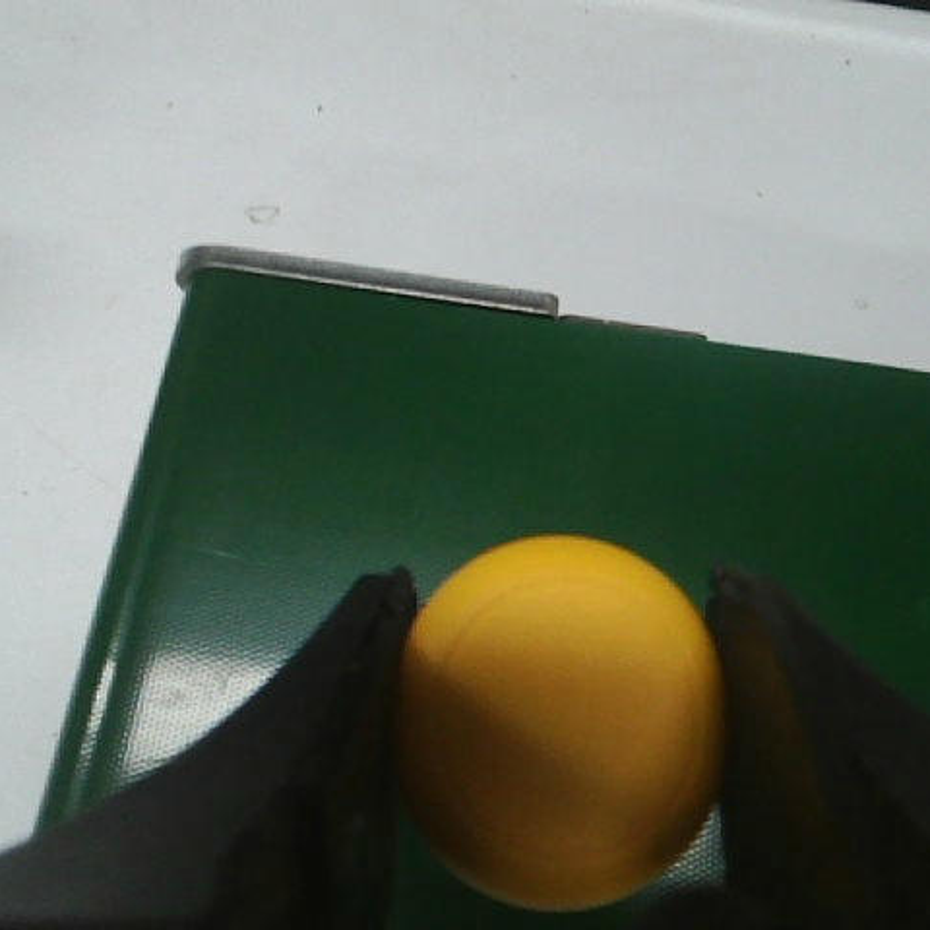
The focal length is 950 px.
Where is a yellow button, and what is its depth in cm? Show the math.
Pixel: (560, 696)
Edges: (400, 723), (721, 723)
Apparent size = 721 - 400 = 321 px
Actual size ≈ 3.6 cm
Depth = focal length × actual size / apparent size = 950 × 3.6 / 321 = 10.7 cm
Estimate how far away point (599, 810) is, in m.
0.102
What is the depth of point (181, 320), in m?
0.198
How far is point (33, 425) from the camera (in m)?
0.254
